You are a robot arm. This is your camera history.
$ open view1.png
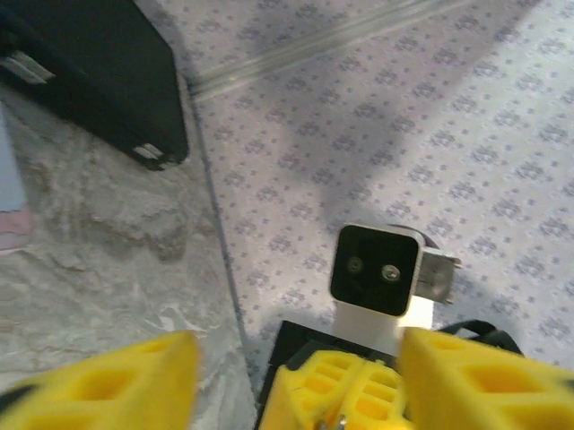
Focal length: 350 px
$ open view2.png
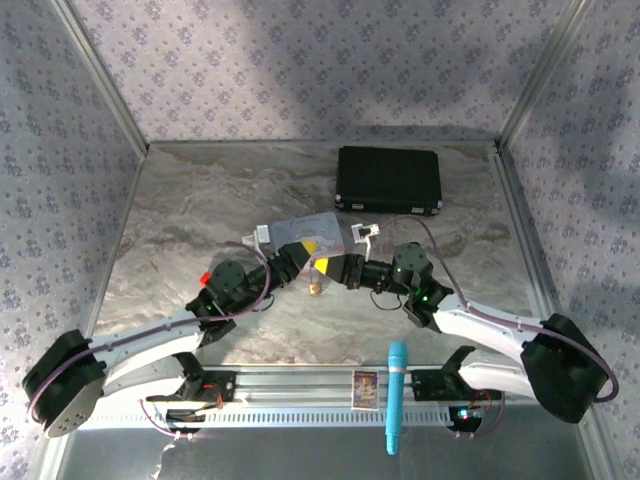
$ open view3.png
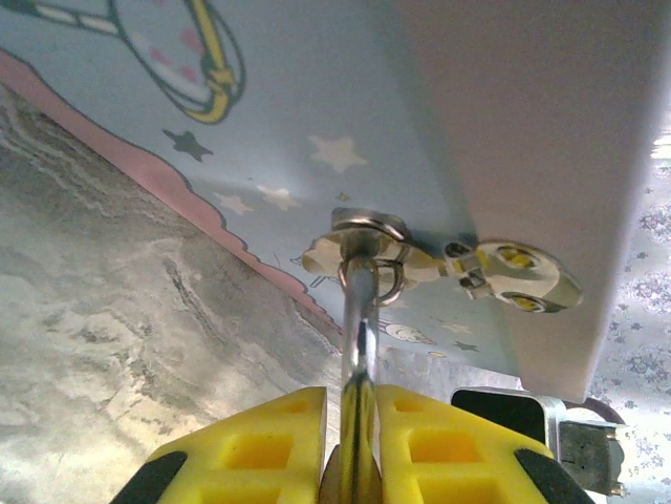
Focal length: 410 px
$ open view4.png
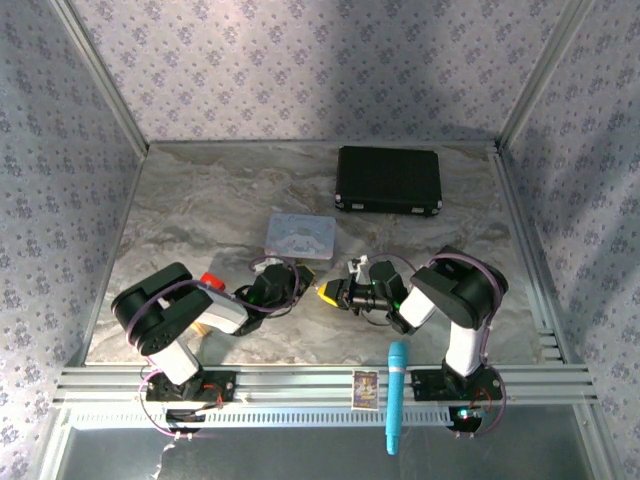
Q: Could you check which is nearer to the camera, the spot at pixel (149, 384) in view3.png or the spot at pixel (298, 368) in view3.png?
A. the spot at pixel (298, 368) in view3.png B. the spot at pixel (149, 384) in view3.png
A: B.
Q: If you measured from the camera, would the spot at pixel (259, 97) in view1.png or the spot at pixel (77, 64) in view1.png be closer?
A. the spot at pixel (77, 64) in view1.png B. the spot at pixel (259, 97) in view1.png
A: A.
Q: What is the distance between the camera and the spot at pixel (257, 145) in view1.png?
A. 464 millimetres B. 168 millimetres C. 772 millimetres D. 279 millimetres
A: C.
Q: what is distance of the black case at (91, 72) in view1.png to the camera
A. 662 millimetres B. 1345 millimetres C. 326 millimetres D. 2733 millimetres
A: C.
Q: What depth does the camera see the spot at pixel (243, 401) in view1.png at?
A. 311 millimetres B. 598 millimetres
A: B.
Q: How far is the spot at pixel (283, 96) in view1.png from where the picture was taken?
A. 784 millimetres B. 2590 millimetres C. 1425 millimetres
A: A.
